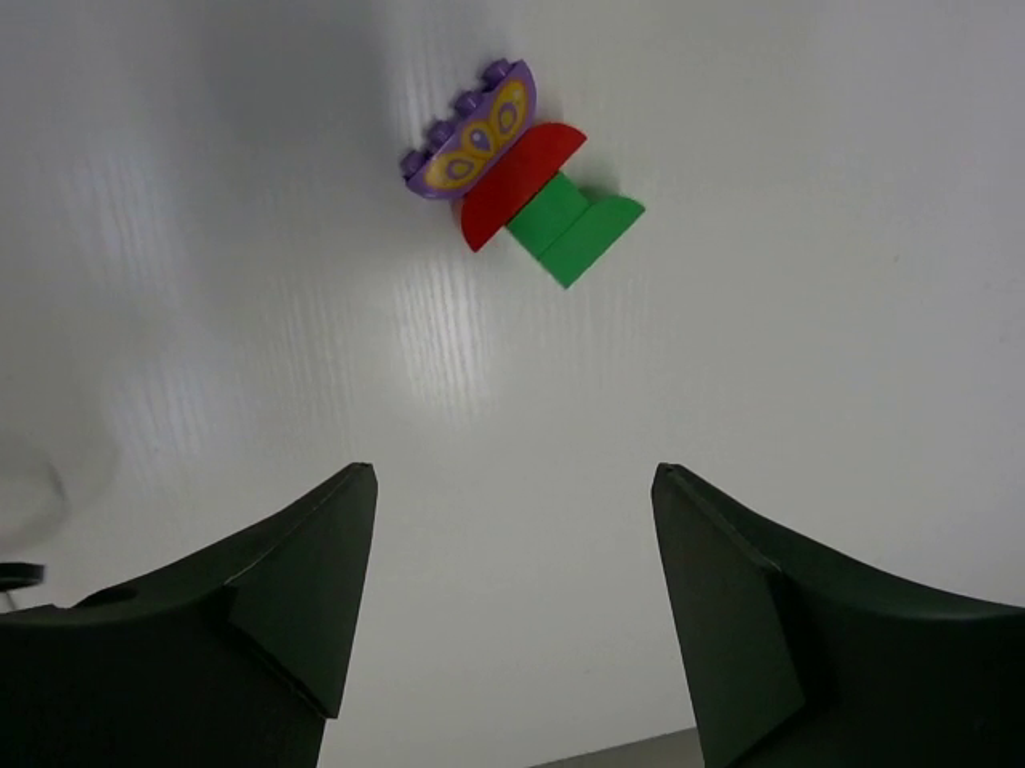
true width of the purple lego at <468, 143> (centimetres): 2.4
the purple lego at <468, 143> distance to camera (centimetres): 23.5
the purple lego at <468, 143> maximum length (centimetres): 6.0
